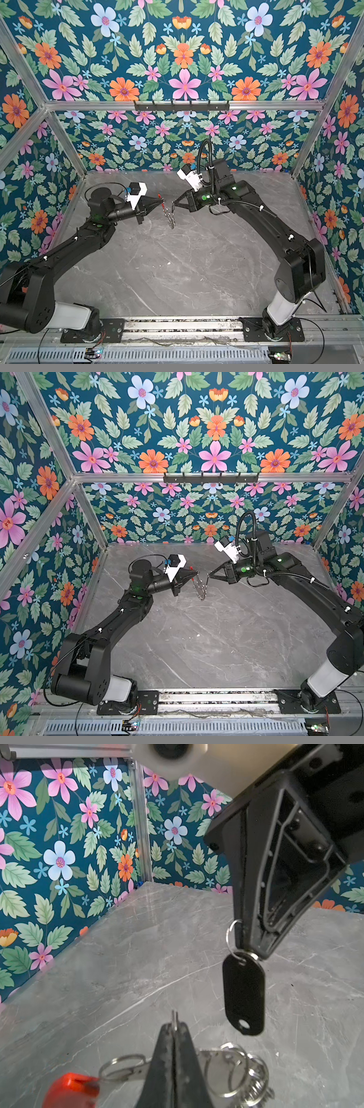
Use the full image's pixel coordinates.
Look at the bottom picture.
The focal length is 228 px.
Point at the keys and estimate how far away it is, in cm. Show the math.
Location: (244, 993)
Edges: (242, 952), (246, 1035)
Size in pixels = sqrt((246 - 242)**2 + (1035 - 952)**2) = 83 px
Physical size ~ 4.5 cm
Distance from the camera = focal length * physical size / size in pixels = 228 * 4.5 / 83 = 12.4 cm
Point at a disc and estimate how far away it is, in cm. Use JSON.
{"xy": [210, 1059], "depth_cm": 7.2}
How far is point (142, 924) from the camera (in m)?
0.633
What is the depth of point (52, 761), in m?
0.490
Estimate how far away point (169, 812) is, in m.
0.774
